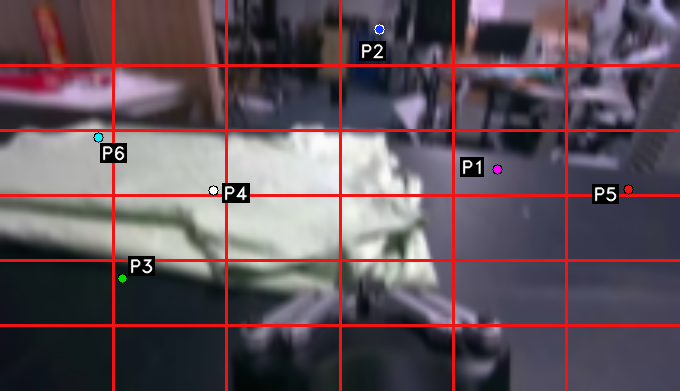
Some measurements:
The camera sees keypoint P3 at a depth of 26.2 cm.
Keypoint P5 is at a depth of 45.3 cm.
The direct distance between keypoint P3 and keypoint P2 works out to 766.9 cm.
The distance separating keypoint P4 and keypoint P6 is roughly 29.5 cm.
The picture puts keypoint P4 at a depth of 37.7 cm.
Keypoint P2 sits 701.0 cm from the camera.
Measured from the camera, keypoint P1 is 50.4 cm away.
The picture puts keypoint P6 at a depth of 53.2 cm.
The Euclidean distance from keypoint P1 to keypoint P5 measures 16.1 cm.
